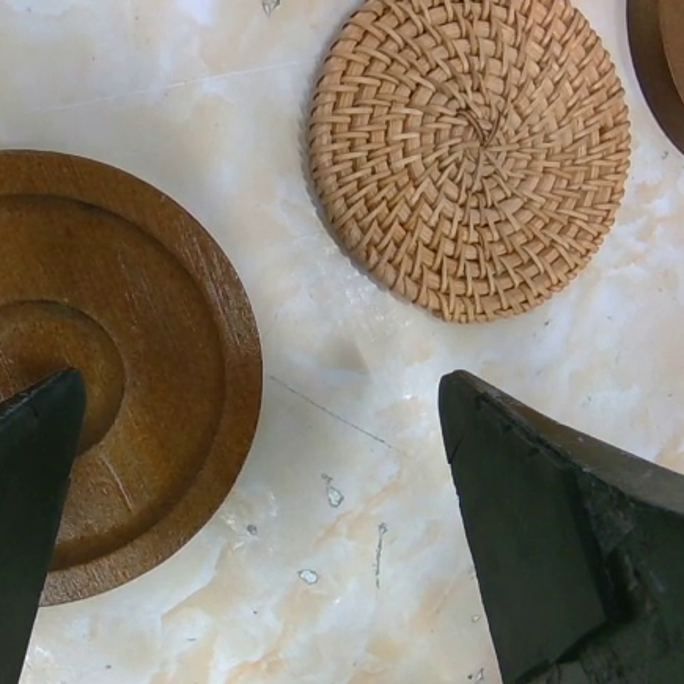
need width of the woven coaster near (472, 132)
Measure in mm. 97mm
